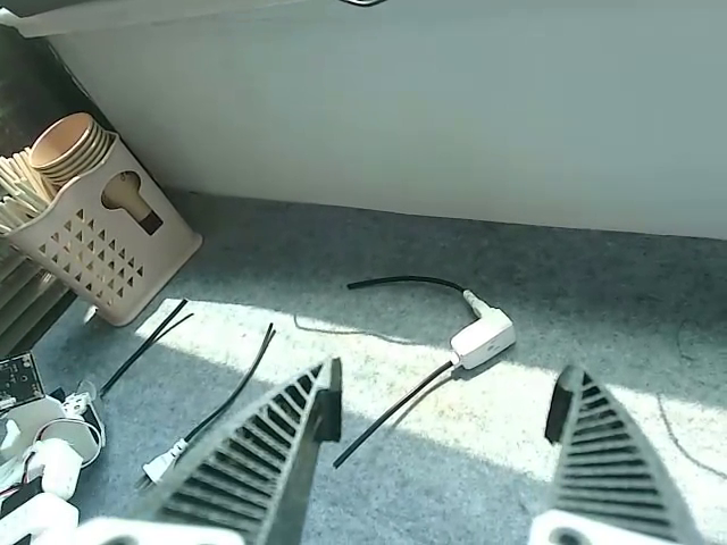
**Looking at this photo, is the adapter located at 483,338 farther from the camera than pixel 298,234?
A. Yes
B. No**
B. No

**Looking at this photo, is the carpet located at 591,274 farther from the camera than pixel 114,414?
A. No
B. Yes**
A. No

**Looking at this photo, is pixel 516,480 farther from the camera than pixel 402,341?
A. No
B. Yes**
A. No

**Looking at this photo, is pixel 593,56 farther from the camera than pixel 566,157?
A. Yes
B. No**
B. No

**Range to the plug located at 160,463?
A. 0.433m
B. 0.758m**
A. 0.433m

